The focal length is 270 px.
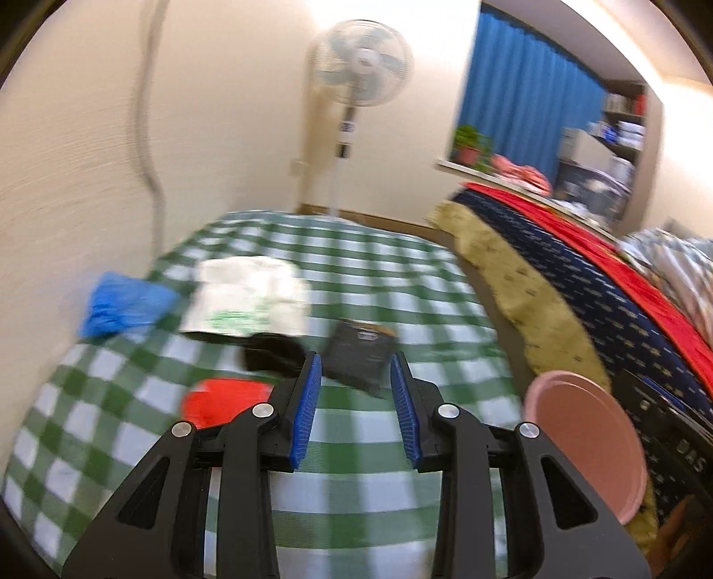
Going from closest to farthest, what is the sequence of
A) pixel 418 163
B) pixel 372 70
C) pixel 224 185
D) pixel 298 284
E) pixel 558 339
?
1. pixel 298 284
2. pixel 558 339
3. pixel 224 185
4. pixel 372 70
5. pixel 418 163

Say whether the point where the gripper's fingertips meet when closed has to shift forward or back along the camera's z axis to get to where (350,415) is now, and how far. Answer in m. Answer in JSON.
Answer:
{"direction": "forward", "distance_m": 0.075}

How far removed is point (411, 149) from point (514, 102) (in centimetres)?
133.5

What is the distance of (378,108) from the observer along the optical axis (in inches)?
48.39

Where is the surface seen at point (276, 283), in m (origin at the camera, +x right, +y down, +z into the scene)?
(-0.083, -0.008, 0.272)

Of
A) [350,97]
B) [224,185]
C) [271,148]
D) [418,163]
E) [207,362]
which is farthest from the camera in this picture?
[418,163]

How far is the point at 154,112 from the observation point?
0.21m

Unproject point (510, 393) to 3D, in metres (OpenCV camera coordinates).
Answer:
(0.157, 0.104, 0.236)

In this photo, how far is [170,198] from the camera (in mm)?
321

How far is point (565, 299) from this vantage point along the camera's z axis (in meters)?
0.42

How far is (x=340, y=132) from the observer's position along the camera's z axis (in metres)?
1.14

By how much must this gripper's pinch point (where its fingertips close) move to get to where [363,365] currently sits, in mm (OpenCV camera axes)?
(6, 35, 119)

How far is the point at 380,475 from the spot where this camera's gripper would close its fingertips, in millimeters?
103

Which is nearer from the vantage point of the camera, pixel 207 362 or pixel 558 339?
pixel 207 362

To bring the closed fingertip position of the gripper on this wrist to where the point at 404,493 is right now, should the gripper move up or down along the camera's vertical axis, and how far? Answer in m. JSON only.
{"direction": "down", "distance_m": 0.106}

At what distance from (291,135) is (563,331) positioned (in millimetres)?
1102

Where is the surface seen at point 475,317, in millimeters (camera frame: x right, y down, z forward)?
(160, 36, 349)

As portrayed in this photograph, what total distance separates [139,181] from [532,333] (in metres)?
0.73

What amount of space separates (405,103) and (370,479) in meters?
1.58

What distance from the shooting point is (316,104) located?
121.9 centimetres

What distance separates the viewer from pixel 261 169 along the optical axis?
2.368 feet

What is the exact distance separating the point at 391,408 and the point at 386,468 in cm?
5.8

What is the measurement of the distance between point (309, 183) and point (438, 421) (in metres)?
1.55

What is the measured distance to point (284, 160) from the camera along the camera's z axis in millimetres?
960

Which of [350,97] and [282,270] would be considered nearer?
[282,270]

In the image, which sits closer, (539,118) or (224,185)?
(224,185)

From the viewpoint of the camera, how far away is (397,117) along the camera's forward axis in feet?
4.14
